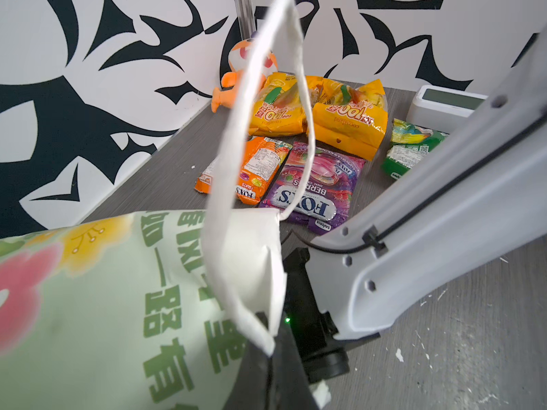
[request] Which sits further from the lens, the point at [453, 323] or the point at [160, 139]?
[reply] the point at [160, 139]
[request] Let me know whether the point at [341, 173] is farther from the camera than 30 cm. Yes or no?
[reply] yes
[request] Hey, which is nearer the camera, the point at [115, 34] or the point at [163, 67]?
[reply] the point at [115, 34]
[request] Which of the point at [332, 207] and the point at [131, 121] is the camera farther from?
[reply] the point at [131, 121]
